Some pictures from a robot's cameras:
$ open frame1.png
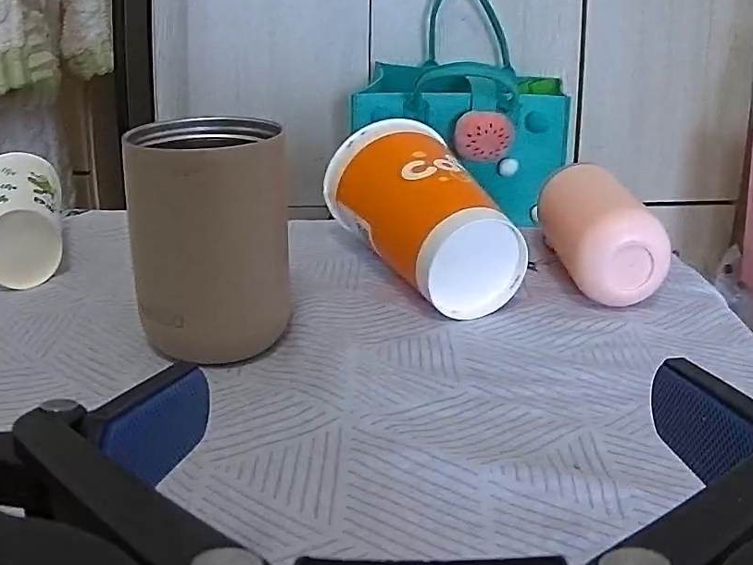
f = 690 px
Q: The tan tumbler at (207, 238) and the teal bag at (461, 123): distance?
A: 64.1 centimetres
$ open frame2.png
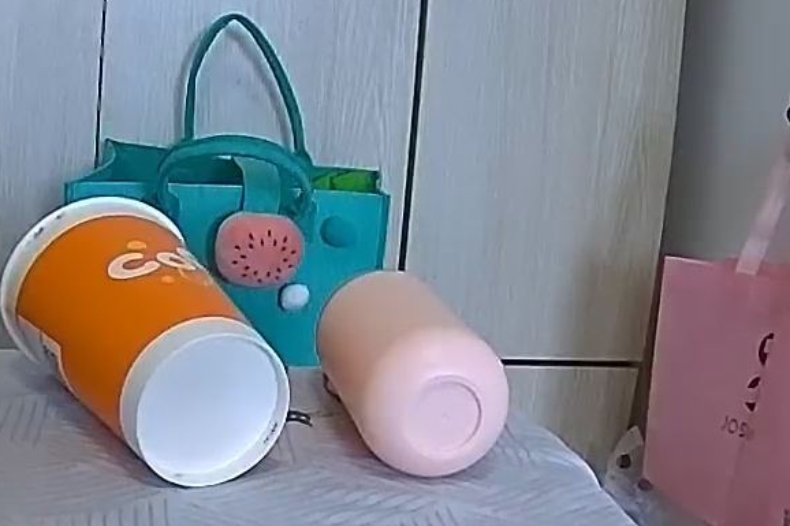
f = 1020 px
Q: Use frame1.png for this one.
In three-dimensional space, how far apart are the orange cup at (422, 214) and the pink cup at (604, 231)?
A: 9.8 centimetres
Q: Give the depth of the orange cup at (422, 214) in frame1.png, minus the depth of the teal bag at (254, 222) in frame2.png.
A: -52.6 centimetres
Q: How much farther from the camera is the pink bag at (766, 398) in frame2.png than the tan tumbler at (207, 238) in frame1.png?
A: 61.3 centimetres
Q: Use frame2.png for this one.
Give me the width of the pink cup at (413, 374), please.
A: 5.6 centimetres
